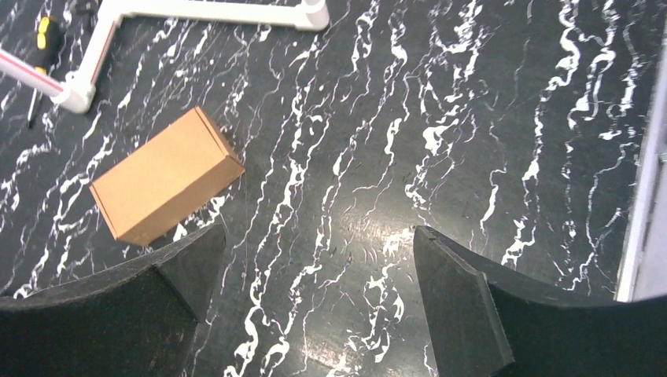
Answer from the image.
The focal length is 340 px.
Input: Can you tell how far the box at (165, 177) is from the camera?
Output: About 0.440 meters.
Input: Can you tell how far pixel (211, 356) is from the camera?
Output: About 0.425 meters.
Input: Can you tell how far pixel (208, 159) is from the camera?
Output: About 0.436 meters.
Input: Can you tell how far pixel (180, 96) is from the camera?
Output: About 0.531 meters.
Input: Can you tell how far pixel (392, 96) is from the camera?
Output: About 0.471 meters.
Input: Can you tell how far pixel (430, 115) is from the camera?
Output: About 0.456 meters.
